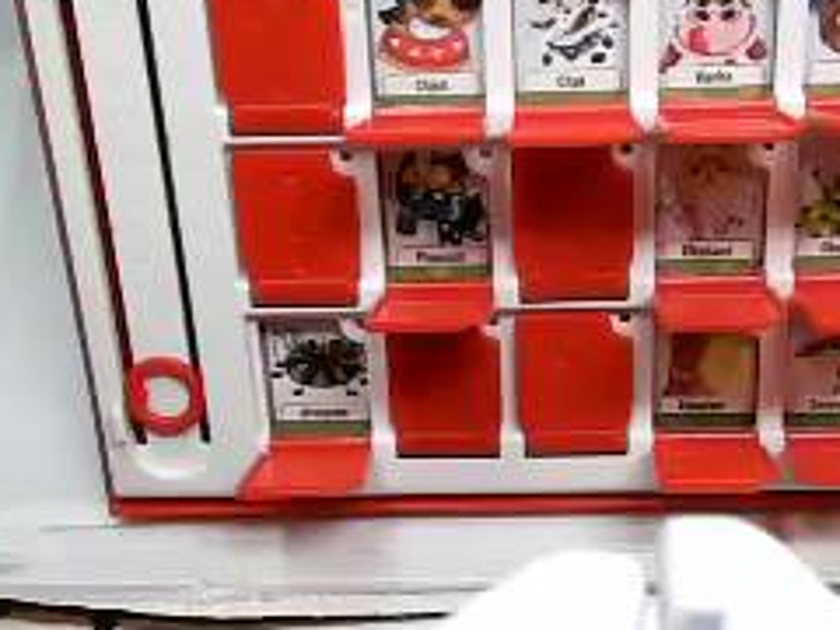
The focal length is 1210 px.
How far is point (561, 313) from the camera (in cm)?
28.5
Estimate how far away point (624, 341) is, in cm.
28.7
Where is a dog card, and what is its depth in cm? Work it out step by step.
Pixel: (425, 15)
Endpoints: (372, 31), (481, 31)
Apparent span = 481 - 372 = 109 px
Actual span ≈ 2.4 cm
Depth = focal length · actual span / apparent span = 1210 · 2.4 / 109 = 26.6 cm
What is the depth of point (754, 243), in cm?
28.5
